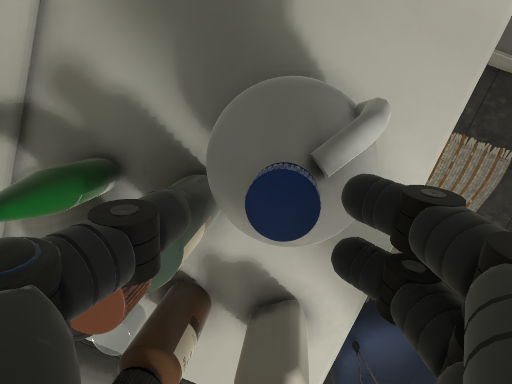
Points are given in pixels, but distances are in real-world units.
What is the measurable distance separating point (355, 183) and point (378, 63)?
328 millimetres

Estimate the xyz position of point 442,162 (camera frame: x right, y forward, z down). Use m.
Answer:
(0.699, 1.285, -0.111)

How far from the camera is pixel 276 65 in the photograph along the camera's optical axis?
426mm

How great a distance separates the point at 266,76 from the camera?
0.431 metres

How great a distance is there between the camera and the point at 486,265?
8.6cm

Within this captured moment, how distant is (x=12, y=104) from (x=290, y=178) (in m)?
0.464

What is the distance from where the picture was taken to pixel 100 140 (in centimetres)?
47.9

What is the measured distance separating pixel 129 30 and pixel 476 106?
1.244m

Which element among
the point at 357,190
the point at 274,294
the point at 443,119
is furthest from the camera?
the point at 274,294

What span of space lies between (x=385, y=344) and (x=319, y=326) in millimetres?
946

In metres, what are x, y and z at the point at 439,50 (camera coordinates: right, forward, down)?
(0.214, 0.400, -0.165)

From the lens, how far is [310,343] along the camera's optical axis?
515 millimetres

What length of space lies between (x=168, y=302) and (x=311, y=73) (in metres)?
0.349

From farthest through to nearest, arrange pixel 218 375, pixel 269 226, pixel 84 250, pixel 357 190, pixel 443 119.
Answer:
pixel 218 375 > pixel 443 119 > pixel 269 226 > pixel 357 190 > pixel 84 250

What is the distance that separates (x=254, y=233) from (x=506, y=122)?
1.339m

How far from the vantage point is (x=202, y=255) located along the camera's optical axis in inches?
19.76

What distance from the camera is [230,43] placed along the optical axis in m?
0.427

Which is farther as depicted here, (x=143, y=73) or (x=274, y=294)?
(x=274, y=294)

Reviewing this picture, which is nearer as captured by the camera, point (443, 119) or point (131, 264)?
point (131, 264)

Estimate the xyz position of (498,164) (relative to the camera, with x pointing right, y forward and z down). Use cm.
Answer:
(89.3, 126.3, -10.1)

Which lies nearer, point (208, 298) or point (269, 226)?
point (269, 226)

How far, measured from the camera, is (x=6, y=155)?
0.484m

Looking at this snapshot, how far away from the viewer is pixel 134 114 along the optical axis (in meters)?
0.464
